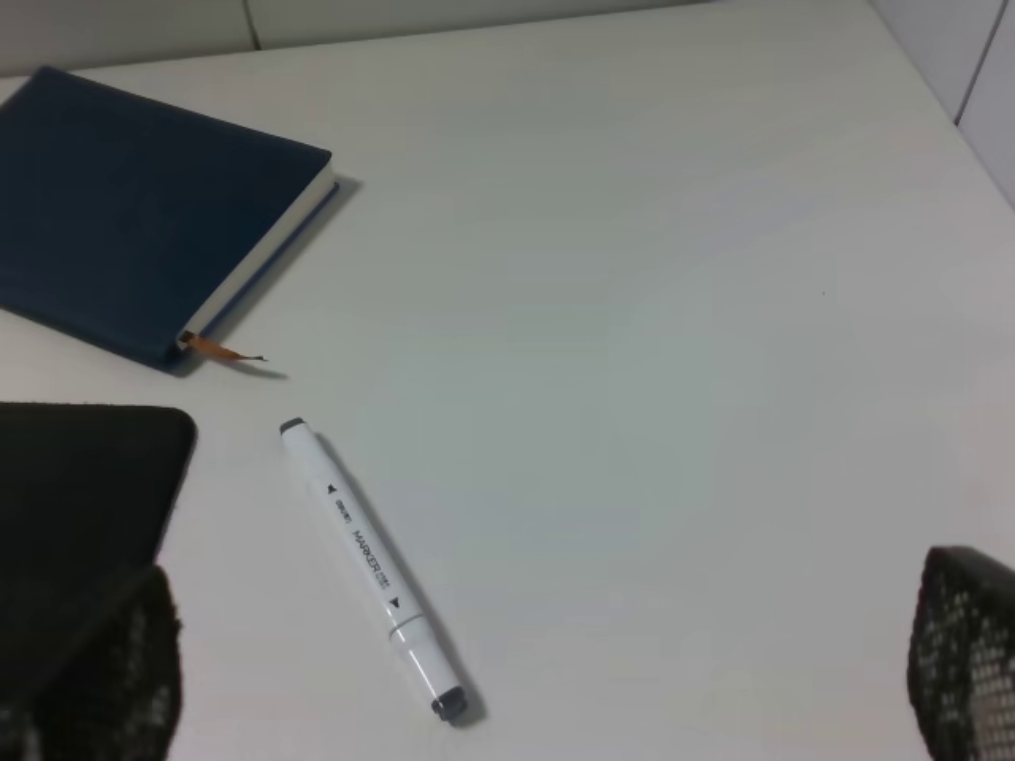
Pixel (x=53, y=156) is 2.0 cm above the table.
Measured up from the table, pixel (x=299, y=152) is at 2.2 cm.
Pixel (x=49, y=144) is 2.0 cm above the table.
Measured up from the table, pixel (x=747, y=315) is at 0.0 cm.
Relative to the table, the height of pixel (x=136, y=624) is 27.0 cm.
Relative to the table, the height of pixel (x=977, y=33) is 5.4 cm.
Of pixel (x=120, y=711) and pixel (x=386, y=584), pixel (x=386, y=584) is lower.
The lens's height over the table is 36.2 cm.
